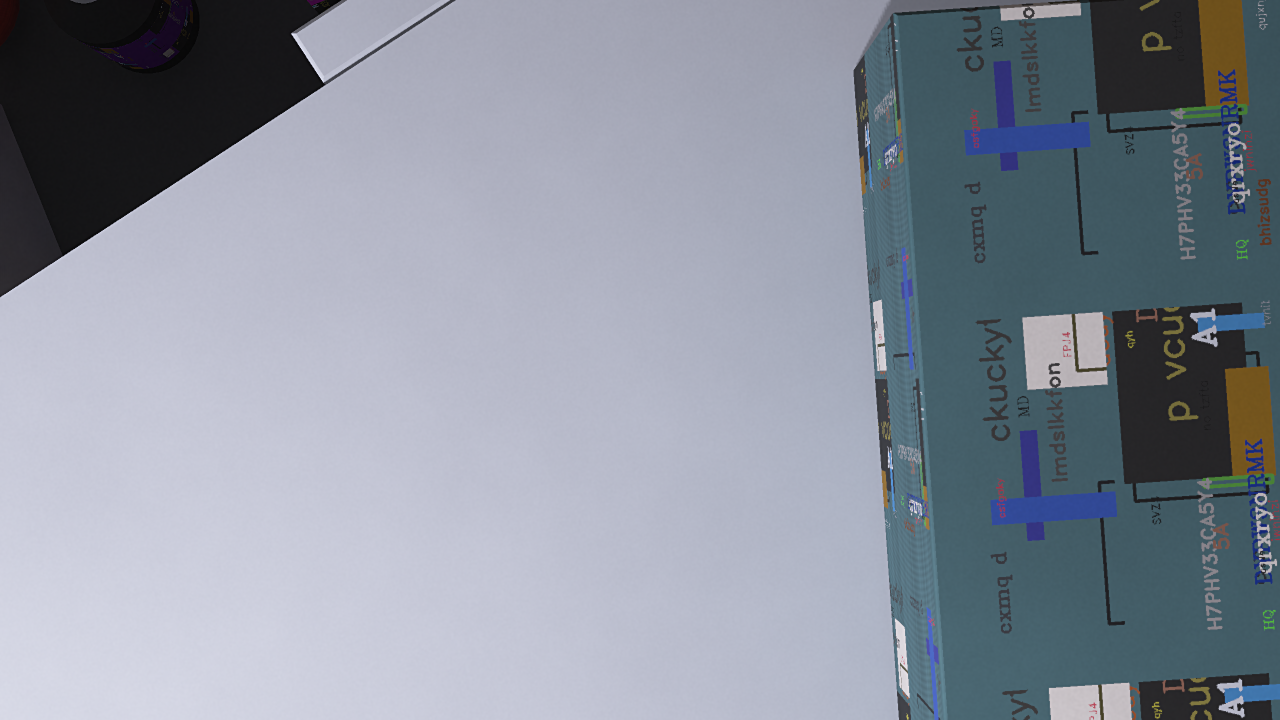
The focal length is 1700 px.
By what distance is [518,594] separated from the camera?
39.8 cm

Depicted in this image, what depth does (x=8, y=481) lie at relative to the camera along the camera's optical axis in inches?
15.70

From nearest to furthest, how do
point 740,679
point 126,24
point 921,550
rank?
point 921,550
point 740,679
point 126,24

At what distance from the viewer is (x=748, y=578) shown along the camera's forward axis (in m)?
0.40

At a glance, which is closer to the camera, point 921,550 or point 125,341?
point 921,550

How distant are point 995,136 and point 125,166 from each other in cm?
77.2

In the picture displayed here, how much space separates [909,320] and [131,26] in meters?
0.68

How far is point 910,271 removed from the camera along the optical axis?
33.7cm

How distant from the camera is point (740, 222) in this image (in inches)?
15.72

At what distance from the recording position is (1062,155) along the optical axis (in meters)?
0.34

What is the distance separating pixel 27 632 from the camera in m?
0.40

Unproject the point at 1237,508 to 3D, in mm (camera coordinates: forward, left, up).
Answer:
(334, -118, -29)

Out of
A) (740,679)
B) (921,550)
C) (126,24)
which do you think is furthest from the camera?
(126,24)

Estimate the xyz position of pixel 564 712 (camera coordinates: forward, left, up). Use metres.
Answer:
(0.398, 0.018, -0.083)

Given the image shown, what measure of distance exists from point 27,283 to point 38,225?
61.9 cm

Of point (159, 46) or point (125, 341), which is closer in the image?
point (125, 341)

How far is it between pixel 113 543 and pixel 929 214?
0.671 ft

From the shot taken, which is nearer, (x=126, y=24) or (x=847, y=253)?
(x=847, y=253)

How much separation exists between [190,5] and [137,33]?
0.07 m

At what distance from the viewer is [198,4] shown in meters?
1.01

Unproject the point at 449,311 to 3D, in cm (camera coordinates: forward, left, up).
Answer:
(39.9, 4.5, 1.1)

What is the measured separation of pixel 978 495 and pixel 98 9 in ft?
2.29

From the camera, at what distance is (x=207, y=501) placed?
0.40 m
